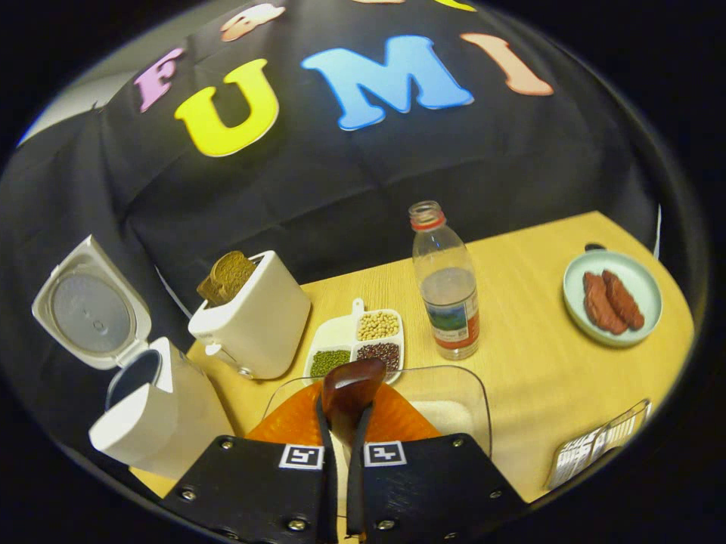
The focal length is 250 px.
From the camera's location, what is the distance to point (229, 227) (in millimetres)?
632

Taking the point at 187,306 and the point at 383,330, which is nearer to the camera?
the point at 383,330

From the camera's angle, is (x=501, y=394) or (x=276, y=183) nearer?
(x=501, y=394)

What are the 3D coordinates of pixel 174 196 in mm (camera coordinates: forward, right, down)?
(562, -581, -275)

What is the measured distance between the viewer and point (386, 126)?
0.46 m

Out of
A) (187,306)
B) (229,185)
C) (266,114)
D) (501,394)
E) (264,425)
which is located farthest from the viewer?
(187,306)

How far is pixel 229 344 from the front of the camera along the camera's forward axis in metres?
0.32

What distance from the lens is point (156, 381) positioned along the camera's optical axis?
0.688ft

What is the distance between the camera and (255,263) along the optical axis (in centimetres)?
44.4

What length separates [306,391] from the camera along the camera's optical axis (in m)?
0.11

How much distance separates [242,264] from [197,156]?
0.46 m

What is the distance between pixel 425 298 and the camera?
248mm

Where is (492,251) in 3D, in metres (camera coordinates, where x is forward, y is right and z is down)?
(0.463, 0.274, -0.048)

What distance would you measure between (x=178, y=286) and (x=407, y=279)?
0.75 meters

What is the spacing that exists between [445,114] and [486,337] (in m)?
0.52

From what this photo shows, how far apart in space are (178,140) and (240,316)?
656 mm

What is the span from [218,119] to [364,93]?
391 mm

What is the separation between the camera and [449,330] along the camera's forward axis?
0.26 m

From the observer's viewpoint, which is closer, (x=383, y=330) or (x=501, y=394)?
(x=501, y=394)

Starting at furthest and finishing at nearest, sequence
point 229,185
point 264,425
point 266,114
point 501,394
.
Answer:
1. point 229,185
2. point 266,114
3. point 501,394
4. point 264,425

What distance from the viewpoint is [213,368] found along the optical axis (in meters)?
0.46

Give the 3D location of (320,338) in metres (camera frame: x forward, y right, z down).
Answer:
(0.424, -0.076, 0.138)

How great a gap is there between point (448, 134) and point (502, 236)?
0.951 feet
